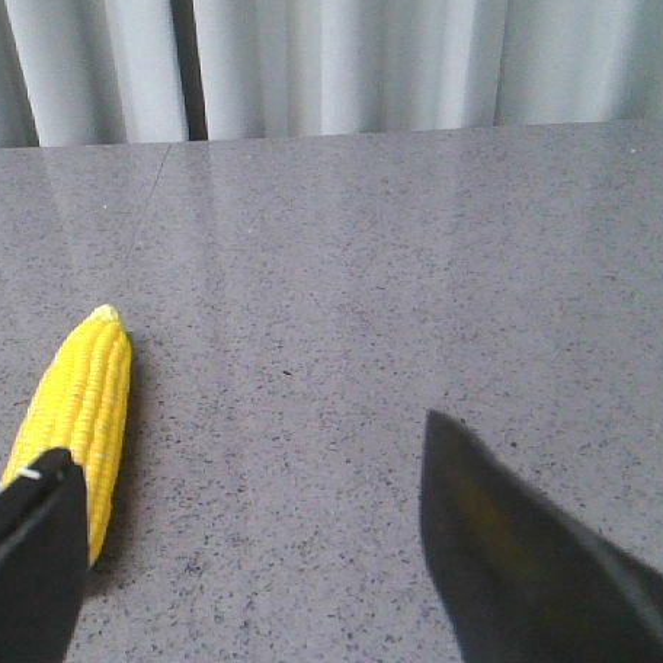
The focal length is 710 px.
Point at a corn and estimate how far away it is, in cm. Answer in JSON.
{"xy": [76, 412], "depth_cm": 33.5}
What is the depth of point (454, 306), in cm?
46.2
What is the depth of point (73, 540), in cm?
10.7
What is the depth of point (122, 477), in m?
0.362
